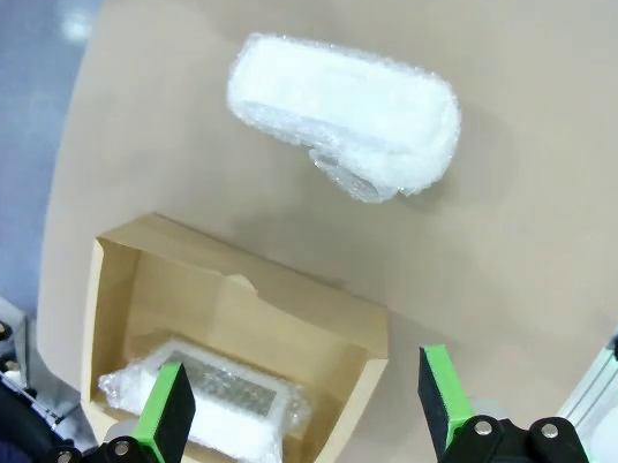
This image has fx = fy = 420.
1. For this image, determine the depth of the spot at pixel column 592, row 184. Use centimetres. Round it. Format: JSON
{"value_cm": 31}
2. Is it the spot at pixel column 247, row 184 or the spot at pixel column 167, row 392 that's farther from the camera? Format: JSON
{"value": "spot at pixel column 247, row 184"}
3. How far is the spot at pixel column 355, row 442 beyond the spot at pixel column 592, row 272 as seen from the camera in centimetres? Round it. Format: JSON
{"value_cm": 8}
